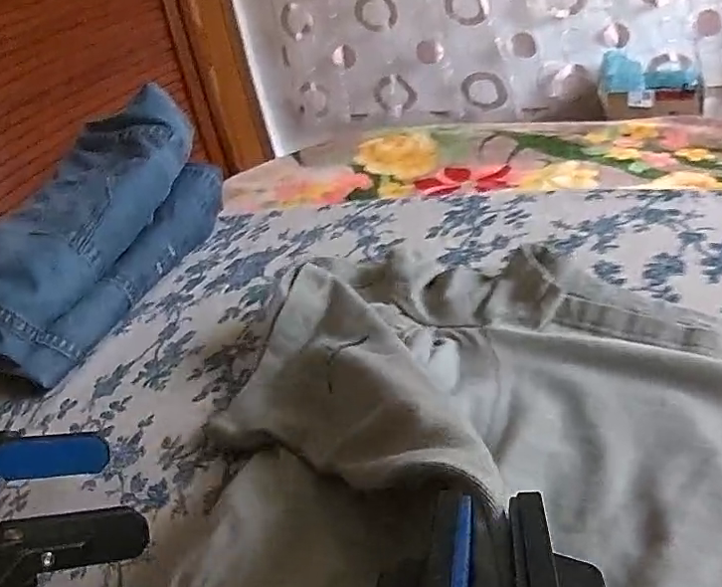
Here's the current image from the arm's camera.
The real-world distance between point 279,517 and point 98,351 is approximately 25 cm.
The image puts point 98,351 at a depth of 40 cm.
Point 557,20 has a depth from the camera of 190 cm.
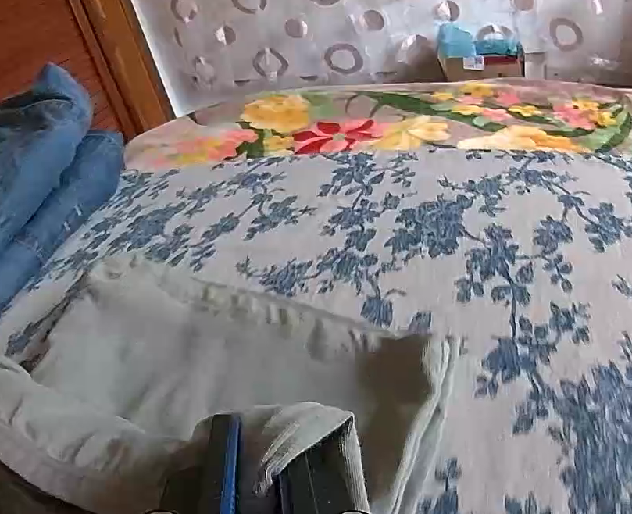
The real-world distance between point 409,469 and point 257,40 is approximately 211 cm.
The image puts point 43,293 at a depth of 35 cm.
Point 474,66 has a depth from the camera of 164 cm.
